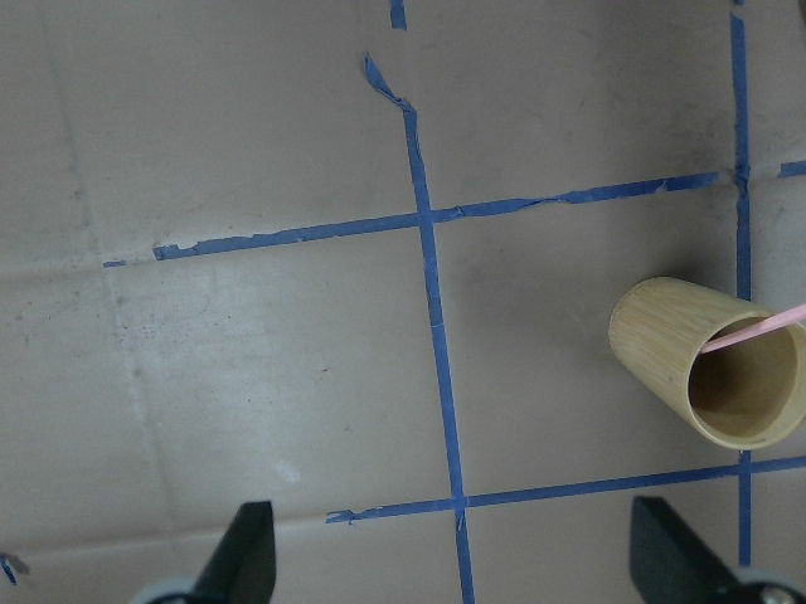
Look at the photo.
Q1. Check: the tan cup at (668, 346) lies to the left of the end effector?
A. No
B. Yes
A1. A

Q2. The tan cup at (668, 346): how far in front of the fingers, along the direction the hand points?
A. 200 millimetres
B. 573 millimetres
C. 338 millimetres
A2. A

